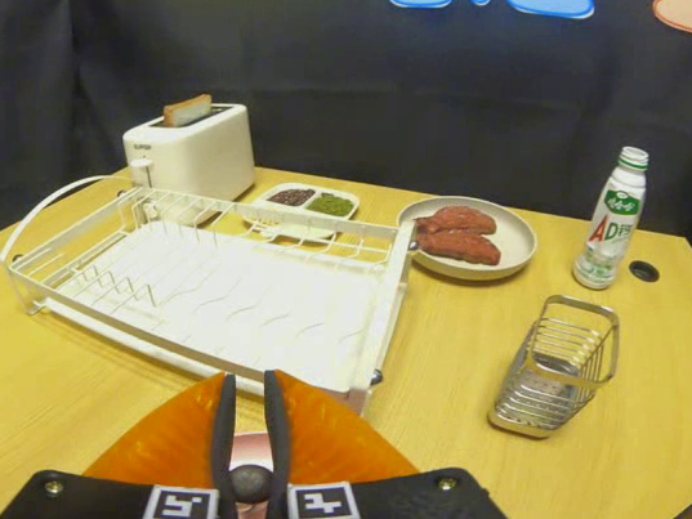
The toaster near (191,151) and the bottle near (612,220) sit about 21.9 in from each other.
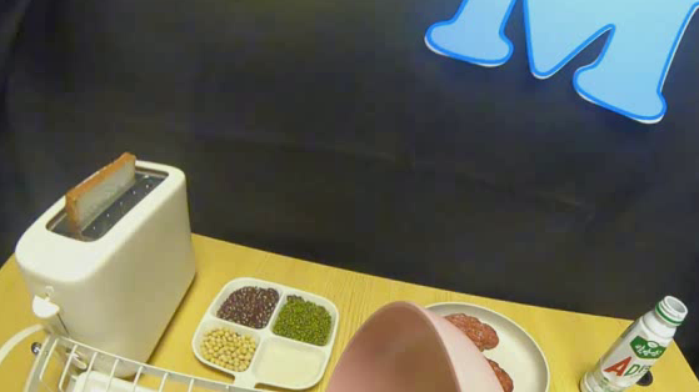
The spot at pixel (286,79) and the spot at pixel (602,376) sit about 23.6 in from each other.
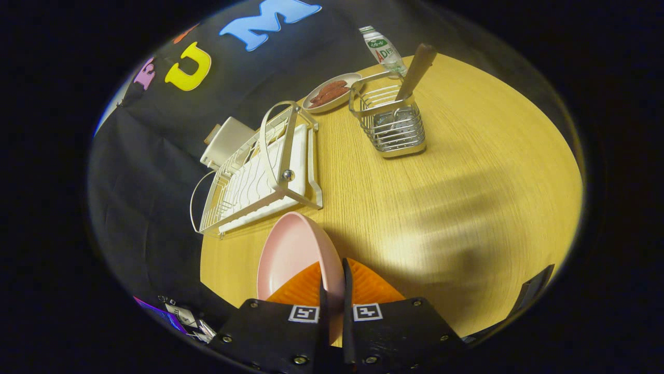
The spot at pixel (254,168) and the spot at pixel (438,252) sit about 18.4 in from each other.
